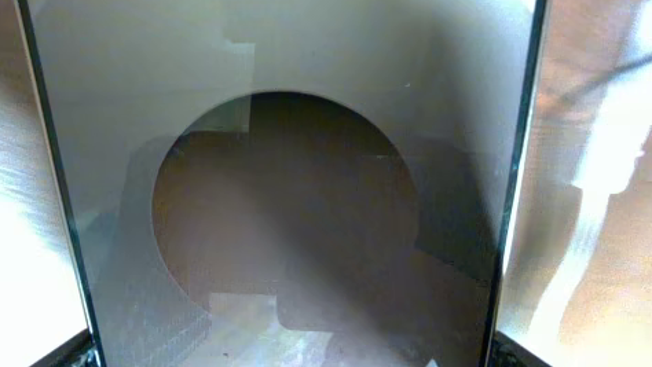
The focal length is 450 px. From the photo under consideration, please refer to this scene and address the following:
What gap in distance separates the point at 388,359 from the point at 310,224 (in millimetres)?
33

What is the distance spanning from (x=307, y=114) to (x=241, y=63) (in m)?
0.01

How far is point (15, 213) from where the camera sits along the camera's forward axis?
13.4cm

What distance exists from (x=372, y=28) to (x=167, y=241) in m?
0.05

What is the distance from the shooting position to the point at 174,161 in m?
0.07

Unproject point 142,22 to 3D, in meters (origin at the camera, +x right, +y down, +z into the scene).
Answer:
(-0.028, -0.024, 0.067)

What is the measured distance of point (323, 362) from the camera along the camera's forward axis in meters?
0.09

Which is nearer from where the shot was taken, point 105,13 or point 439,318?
point 105,13

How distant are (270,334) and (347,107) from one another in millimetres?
45

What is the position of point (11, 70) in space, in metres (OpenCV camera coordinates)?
(-0.089, -0.032, 0.122)

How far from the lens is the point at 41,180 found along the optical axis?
13.6cm

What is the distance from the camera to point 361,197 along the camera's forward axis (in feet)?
0.26

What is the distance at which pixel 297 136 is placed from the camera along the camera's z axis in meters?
0.07

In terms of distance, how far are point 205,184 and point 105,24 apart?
29 millimetres

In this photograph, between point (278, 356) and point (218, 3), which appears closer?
point (218, 3)

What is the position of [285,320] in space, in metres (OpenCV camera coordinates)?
(-0.008, 0.026, 0.084)

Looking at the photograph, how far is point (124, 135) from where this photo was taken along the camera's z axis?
0.07 meters

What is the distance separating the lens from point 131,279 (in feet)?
0.26

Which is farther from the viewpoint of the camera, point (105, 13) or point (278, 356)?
point (278, 356)

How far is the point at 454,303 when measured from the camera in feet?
0.28
